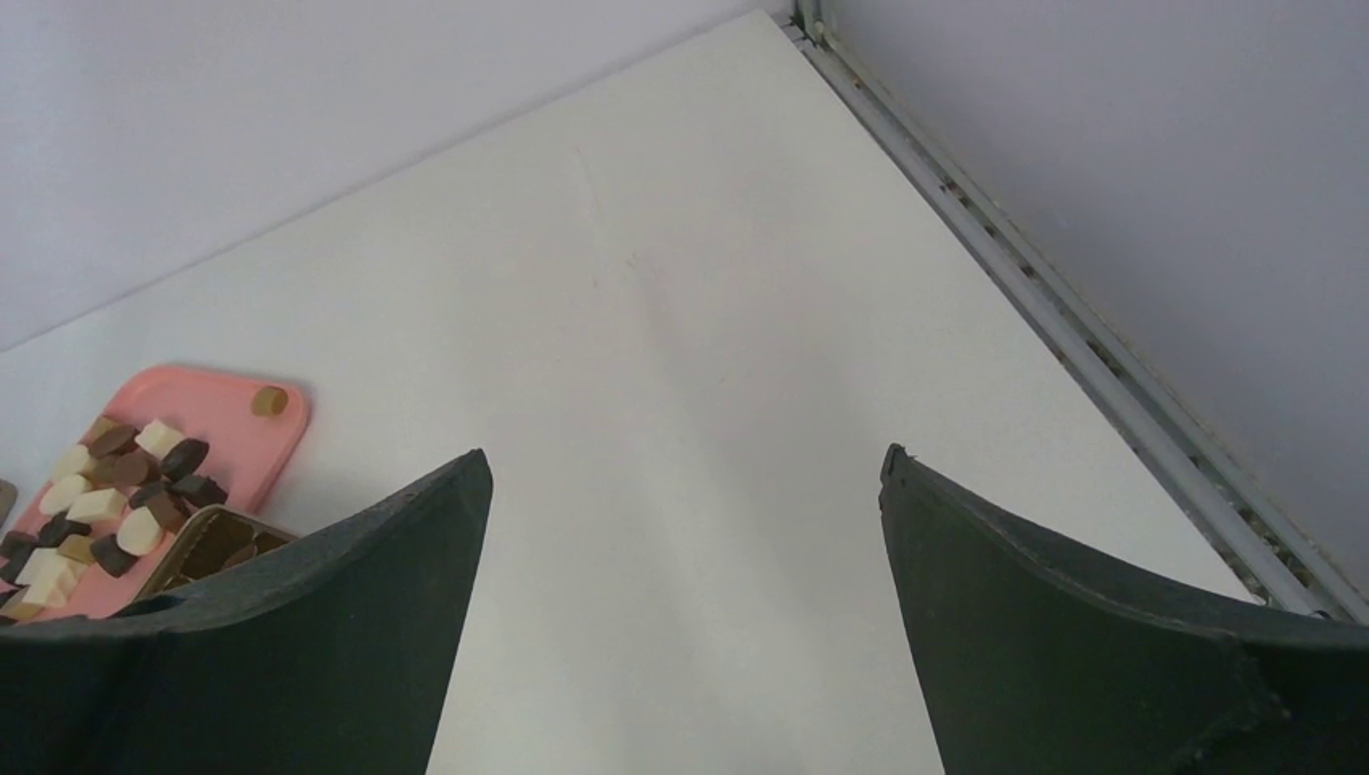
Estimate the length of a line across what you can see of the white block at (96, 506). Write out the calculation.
True span ≈ 4.4 cm
Edges: (69, 512), (126, 500)
Span in the image = √((126 − 69)² + (512 − 500)²) = 58 px
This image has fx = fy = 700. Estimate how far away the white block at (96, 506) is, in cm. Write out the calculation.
Depth = focal length × true span / span in the image = 700 × 4.4 / 58 = 53.1 cm
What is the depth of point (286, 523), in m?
0.494
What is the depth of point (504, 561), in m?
0.434
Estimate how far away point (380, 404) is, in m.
0.531
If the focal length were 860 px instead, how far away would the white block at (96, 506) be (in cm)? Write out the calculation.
Depth = focal length × true span / span in the image = 860 × 4.4 / 58 = 65.2 cm
